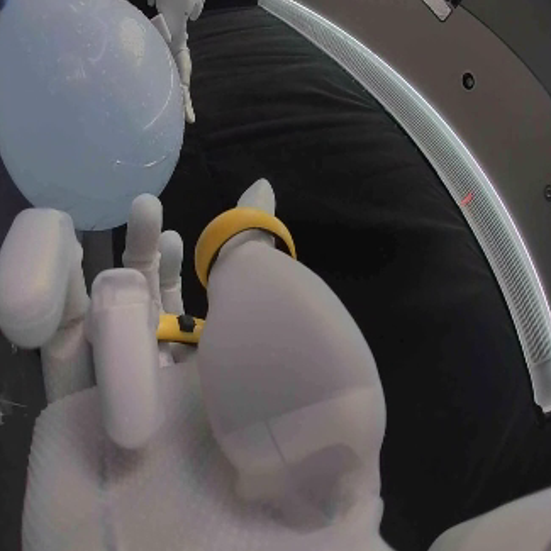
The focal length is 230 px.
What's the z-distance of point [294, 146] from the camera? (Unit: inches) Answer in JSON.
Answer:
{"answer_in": 43}
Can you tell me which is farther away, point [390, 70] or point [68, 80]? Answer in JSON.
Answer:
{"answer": "point [390, 70]"}
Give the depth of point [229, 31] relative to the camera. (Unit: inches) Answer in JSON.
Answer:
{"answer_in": 64}
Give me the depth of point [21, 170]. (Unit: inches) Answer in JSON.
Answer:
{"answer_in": 3}
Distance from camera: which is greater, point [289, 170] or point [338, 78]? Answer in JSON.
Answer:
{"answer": "point [338, 78]"}
